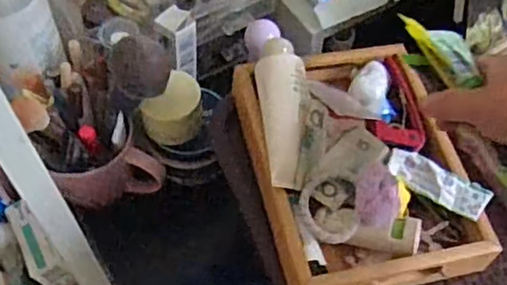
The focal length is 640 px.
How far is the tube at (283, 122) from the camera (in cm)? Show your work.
Edges: (279, 37), (279, 187)
Actual span ≈ 11.3 cm
Span in pixels = 187 - 37 = 150 px
Depth = focal length · actual span / span in pixels = 640 · 11.3 / 150 = 48.2 cm
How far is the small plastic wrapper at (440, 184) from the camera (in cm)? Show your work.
Edges: (387, 157), (485, 208)
Actual span ≈ 8.3 cm
Span in pixels = √((485 - 387)² + (208 - 157)²) = 110 px
Depth = focal length · actual span / span in pixels = 640 · 8.3 / 110 = 48.3 cm
